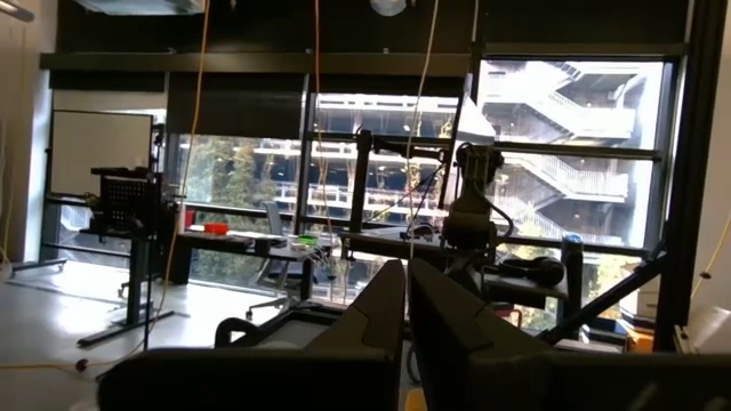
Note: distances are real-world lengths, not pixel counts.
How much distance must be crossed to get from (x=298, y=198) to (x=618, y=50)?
9.488 feet

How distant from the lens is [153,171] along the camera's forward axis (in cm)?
218.2

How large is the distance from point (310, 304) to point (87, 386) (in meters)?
1.873

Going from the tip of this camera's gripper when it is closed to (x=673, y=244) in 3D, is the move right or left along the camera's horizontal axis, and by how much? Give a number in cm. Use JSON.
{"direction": "right", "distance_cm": 52.7}

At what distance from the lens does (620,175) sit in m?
2.996

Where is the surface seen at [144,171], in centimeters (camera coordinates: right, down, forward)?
(-132.6, -22.3, 217.1)

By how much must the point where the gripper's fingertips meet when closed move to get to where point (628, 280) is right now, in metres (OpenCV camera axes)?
(0.472, 0.112, 0.570)

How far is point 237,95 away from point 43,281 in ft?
8.330

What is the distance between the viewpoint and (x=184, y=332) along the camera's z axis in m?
2.712

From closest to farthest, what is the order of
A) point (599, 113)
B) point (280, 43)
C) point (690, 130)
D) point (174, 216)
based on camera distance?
point (690, 130) → point (174, 216) → point (599, 113) → point (280, 43)

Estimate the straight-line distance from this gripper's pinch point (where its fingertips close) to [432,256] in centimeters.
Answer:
120.9

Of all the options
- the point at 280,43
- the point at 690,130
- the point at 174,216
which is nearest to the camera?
the point at 690,130

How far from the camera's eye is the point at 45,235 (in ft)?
12.112

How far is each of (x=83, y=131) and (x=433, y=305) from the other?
12.997 ft

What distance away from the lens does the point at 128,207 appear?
7.271 feet

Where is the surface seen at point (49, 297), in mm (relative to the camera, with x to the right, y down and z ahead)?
(-2726, 752, 3125)

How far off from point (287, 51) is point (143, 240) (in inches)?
79.68

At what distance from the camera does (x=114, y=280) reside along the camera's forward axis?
3465mm

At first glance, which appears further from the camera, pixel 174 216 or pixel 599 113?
pixel 599 113

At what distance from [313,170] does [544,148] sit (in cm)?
200.4

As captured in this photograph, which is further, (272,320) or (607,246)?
(607,246)

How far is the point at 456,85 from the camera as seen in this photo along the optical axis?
3.142 meters

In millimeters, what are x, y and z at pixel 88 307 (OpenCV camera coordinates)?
(-2311, 810, 3017)

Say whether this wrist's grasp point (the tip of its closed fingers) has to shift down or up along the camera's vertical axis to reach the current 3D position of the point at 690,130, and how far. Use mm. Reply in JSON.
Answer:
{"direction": "up", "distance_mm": 152}

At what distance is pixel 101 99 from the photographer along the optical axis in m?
3.658

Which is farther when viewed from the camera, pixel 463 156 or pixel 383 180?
pixel 383 180

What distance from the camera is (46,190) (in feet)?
11.500
